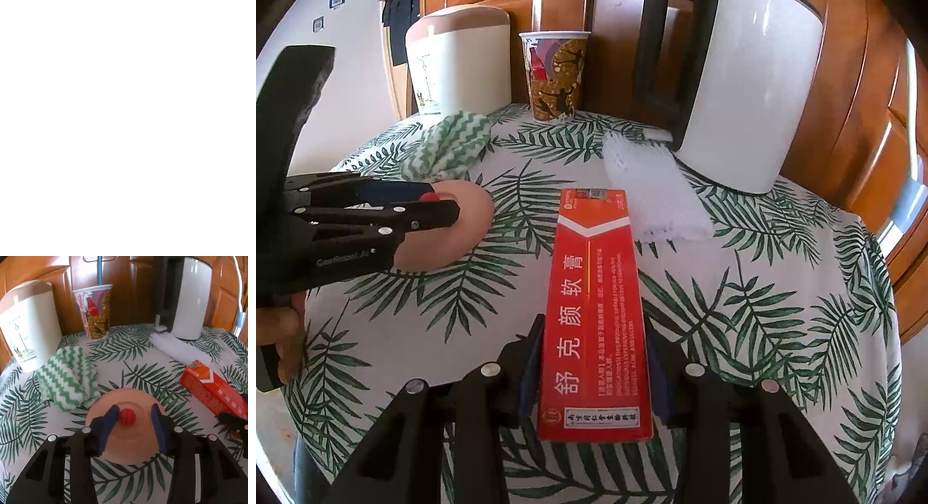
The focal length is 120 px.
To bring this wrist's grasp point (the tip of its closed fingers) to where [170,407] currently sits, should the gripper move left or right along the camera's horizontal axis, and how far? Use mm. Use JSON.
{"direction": "right", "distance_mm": 53}

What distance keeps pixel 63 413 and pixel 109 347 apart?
0.16 meters

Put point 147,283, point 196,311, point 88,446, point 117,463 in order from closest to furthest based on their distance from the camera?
1. point 88,446
2. point 117,463
3. point 196,311
4. point 147,283

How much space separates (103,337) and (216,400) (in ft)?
0.87

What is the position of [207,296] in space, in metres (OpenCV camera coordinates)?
(0.210, -0.220, 0.187)

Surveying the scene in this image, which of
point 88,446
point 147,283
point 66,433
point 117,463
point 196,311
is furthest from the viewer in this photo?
point 147,283

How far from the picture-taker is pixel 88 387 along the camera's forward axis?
0.15 meters

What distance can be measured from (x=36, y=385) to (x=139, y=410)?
194mm

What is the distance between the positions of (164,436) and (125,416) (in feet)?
0.17

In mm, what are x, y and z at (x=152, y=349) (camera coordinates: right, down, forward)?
(58, -64, 236)

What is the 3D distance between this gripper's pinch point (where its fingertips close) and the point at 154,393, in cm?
5.0

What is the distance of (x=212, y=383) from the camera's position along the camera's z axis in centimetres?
13.1

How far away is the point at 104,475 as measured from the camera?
0.09 meters

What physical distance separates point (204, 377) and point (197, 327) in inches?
7.48

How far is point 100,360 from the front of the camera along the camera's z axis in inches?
8.51

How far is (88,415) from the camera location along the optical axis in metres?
0.13

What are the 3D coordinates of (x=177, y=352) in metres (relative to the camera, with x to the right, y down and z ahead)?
(0.102, -0.054, 0.204)

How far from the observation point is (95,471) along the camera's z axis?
9.5 centimetres

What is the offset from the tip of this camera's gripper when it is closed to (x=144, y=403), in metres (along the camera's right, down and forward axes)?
(0.016, -0.007, 0.007)

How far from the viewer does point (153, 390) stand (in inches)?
6.52

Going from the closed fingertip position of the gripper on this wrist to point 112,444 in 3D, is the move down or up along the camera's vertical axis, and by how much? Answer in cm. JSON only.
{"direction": "down", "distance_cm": 3.2}

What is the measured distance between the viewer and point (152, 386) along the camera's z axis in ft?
0.56

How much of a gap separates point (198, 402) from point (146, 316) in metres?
0.30

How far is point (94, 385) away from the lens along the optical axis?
165mm

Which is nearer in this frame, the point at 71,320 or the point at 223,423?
the point at 223,423

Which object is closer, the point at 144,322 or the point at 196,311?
the point at 196,311

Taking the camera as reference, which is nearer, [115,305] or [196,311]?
[196,311]
